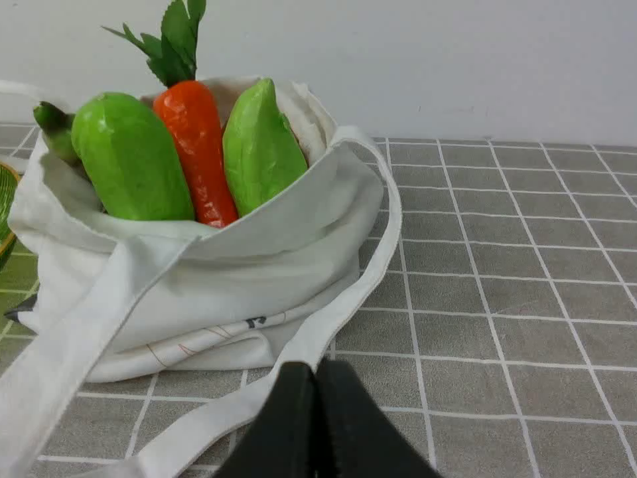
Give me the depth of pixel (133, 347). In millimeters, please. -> 292 mm.
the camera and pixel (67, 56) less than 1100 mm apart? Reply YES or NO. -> YES.
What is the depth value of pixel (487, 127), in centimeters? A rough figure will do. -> 60 cm.
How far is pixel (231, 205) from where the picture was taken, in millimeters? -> 343 mm.
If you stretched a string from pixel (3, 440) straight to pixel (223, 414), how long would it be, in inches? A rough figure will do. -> 5 in.
